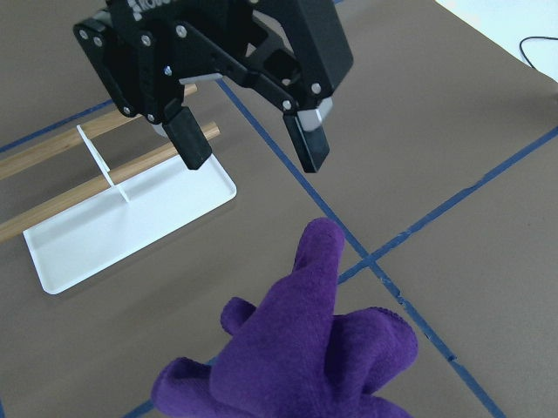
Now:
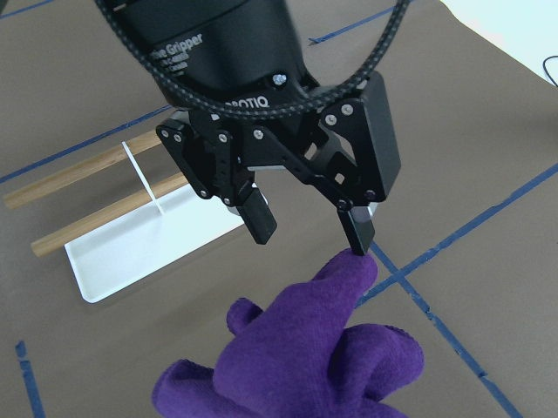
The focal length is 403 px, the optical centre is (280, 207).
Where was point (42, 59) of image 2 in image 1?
out of view
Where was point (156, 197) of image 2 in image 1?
[116, 182]
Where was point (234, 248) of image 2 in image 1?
[201, 235]
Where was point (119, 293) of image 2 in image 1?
[81, 284]
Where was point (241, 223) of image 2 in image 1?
[210, 209]
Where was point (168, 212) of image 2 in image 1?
[134, 199]
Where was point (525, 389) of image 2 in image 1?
[494, 372]
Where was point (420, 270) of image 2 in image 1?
[391, 254]
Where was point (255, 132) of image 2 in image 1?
moved
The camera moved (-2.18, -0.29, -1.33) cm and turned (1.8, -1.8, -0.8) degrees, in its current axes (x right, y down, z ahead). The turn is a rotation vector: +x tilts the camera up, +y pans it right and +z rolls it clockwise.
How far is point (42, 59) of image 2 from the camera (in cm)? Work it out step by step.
Same point in image 1: out of view, so can't triangulate
Depth: about 69.7 cm
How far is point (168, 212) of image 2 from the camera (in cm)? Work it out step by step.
Same point in image 1: (134, 199)
Lens distortion: small
With the camera's turn undone = (134, 199) rotated by (-1.8, 1.8, 0.8) degrees = (148, 210)
Disparity in x = 148 - 168 = -20 px
Pixels from centre = 148 - 280 = -132 px
Depth = (focal length * move right - pixels from centre * move ahead) / disparity = (403 * (-2.18) - (-132) * (-1.33)) / (-20) = (-878.54 - 175.56) / (-20) = -1054.1 / (-20) = 52.7 cm
